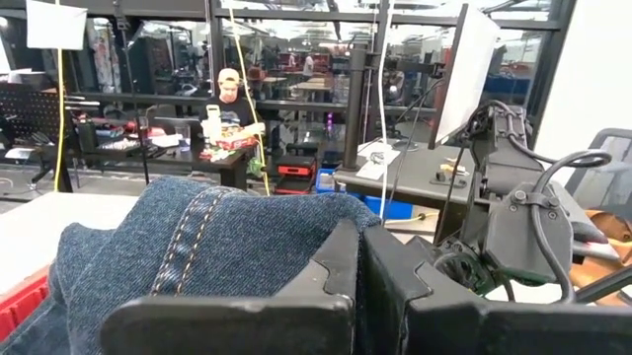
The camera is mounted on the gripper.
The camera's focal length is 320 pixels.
Along the viewing direction, how far away is the spot at pixel (240, 144)? Answer in a sentence.
Answer: The spot at pixel (240, 144) lies at roughly 7 feet from the camera.
How far away from the viewer does the spot at pixel (57, 36) sit? Answer in a sentence.
Answer: The spot at pixel (57, 36) lies at roughly 8 feet from the camera.
Is the spot at pixel (386, 191) less than 6 feet away from where the picture was taken? Yes or no?
Answer: yes
Tell me the depth offset from the spot at pixel (361, 83) to the spot at pixel (117, 102). Answer in a sentence.
Answer: With the spot at pixel (361, 83) set to zero depth, the spot at pixel (117, 102) sits at 7 feet.
What's the distance from my viewpoint to the spot at pixel (583, 52)? Use a full sentence.
Answer: The distance between the camera and the spot at pixel (583, 52) comes out to 8 feet.
Compute the depth of the spot at pixel (524, 168) in camera coordinates. Answer in a sentence.
Answer: The estimated depth of the spot at pixel (524, 168) from the camera is 1 foot.
